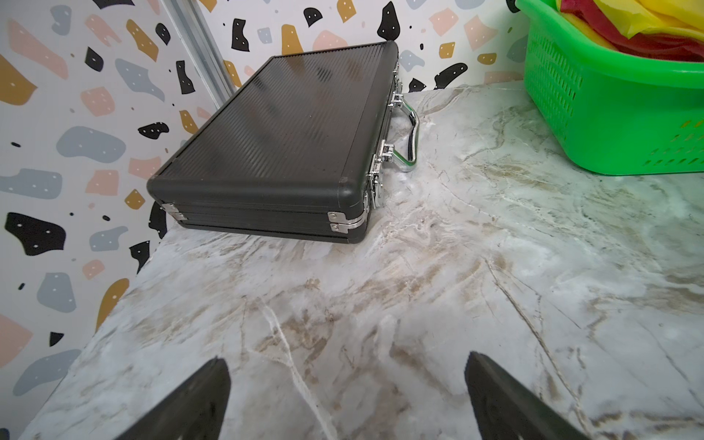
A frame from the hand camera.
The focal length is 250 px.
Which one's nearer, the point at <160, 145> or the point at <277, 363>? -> The point at <277, 363> is closest.
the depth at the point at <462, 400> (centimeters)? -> 14.0 centimeters, roughly.
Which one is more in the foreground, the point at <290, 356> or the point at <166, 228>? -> the point at <290, 356>
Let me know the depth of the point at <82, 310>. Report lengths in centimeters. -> It's about 24.6 centimeters away.
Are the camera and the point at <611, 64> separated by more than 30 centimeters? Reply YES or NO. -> NO
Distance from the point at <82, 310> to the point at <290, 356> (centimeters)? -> My estimate is 23.7 centimeters.
